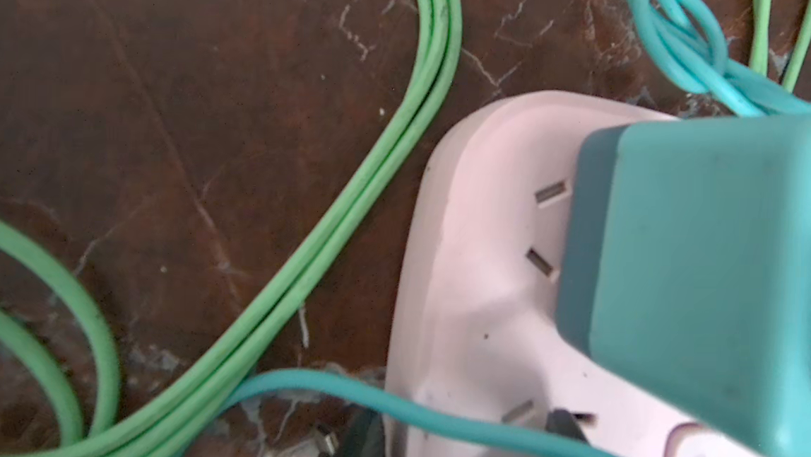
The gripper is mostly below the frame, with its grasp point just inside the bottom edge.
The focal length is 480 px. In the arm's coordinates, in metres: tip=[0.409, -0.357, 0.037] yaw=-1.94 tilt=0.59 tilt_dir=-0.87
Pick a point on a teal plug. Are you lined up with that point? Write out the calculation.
Teal plug: at (738, 259)
Where the gripper would land: (460, 443)
Offset right in the picture ≈ 0.023 m
Offset up in the picture ≈ 0.038 m
Picture right, in the arm's axes = (cos(yaw), sin(yaw)) = (cos(-1.94), sin(-1.94)) = (-0.361, -0.933)
Picture up, in the arm's axes = (-sin(yaw), cos(yaw)) = (0.933, -0.361)
Move = offset right * picture right + offset up * picture up = 0.023 * (-0.361, -0.933) + 0.038 * (0.933, -0.361) = (0.027, -0.035) m
Target = tip + move = (0.409, -0.357) + (0.027, -0.035) = (0.436, -0.392) m
Distance to move = sqrt(0.027^2 + (-0.035)^2) = 0.044 m
Lined up (within 0.02 m)? 0.044 >= 0.02, so no
